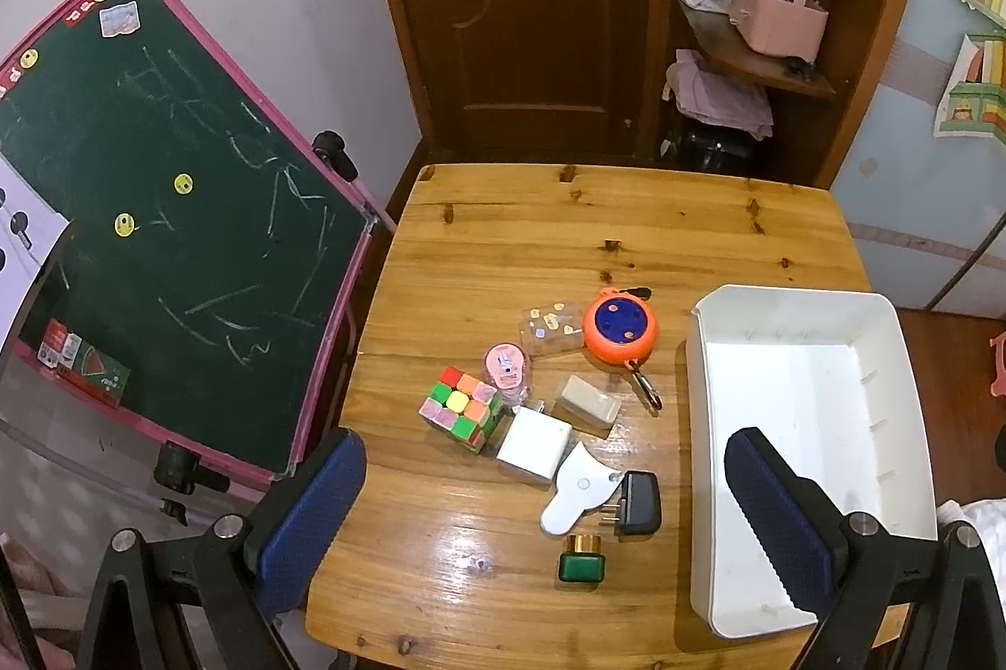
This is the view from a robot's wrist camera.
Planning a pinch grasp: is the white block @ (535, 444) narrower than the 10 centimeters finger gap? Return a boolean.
true

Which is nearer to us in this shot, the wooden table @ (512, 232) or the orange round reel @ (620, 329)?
the orange round reel

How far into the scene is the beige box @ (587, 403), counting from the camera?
38.0 centimeters

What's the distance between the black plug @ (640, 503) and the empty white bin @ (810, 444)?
19.7 centimeters

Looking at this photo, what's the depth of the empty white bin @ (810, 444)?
37.2 centimeters

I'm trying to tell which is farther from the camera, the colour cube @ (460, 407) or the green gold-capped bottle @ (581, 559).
the colour cube

